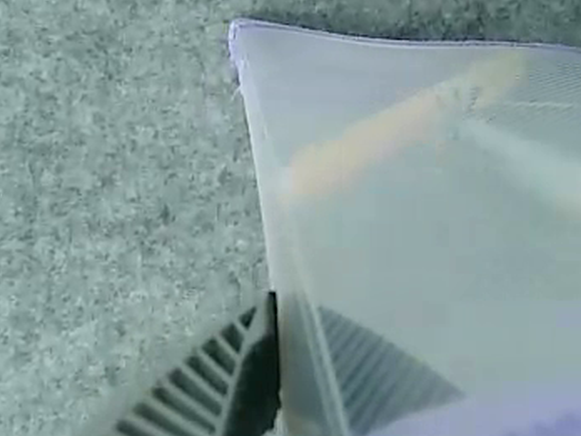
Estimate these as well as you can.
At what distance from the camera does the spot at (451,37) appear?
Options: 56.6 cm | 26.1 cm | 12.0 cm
26.1 cm
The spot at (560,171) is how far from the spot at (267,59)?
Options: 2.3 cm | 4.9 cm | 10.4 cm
10.4 cm
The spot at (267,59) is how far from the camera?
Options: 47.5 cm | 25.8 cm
25.8 cm
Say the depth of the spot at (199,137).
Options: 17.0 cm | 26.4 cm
26.4 cm
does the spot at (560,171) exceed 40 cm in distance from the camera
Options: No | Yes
No
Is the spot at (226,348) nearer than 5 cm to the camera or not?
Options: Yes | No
No
